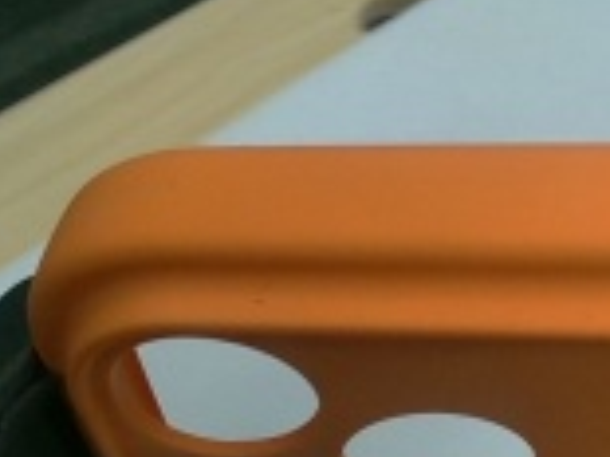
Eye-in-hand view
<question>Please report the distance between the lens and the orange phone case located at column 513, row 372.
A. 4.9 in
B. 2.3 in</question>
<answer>B. 2.3 in</answer>
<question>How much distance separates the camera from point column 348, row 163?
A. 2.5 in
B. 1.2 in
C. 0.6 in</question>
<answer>A. 2.5 in</answer>
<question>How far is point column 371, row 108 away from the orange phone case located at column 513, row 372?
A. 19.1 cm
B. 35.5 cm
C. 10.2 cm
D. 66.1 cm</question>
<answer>B. 35.5 cm</answer>
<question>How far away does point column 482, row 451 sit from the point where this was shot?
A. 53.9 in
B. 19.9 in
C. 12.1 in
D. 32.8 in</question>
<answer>C. 12.1 in</answer>
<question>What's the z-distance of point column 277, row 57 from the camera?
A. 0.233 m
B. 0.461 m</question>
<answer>B. 0.461 m</answer>
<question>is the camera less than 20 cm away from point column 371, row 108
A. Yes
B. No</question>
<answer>B. No</answer>
